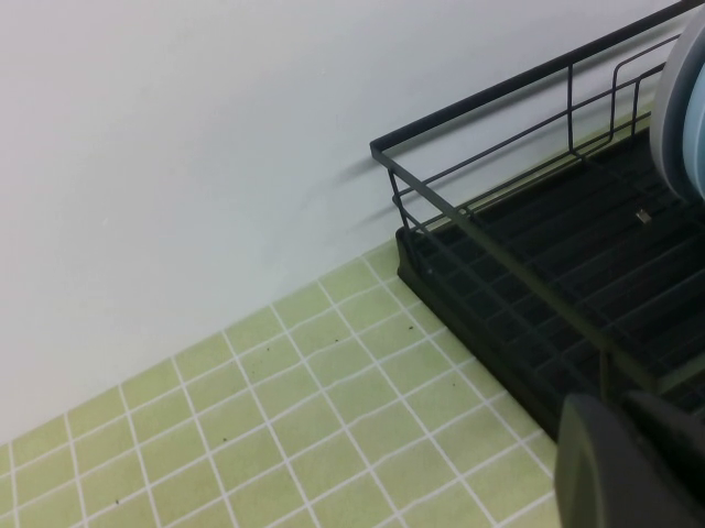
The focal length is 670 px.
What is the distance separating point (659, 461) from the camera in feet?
0.290

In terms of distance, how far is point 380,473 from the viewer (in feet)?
1.503

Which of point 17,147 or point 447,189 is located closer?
point 17,147

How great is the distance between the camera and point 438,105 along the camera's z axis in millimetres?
549

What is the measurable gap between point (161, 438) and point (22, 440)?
12.1cm

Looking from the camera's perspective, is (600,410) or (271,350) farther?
(271,350)

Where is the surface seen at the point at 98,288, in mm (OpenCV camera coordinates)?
(-187, 7, 504)

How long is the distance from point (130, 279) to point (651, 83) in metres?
0.510

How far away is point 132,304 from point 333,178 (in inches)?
7.41

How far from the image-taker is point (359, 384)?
1.706ft

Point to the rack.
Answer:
(529, 286)

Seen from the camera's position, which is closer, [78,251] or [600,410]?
[600,410]

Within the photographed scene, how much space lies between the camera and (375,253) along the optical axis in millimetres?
636

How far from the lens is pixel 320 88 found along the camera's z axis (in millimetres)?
490

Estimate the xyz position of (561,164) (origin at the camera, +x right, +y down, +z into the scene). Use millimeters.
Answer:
(209, -113, 661)

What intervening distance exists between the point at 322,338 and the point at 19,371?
0.234m

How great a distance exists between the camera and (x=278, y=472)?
0.474 meters

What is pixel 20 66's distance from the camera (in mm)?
393
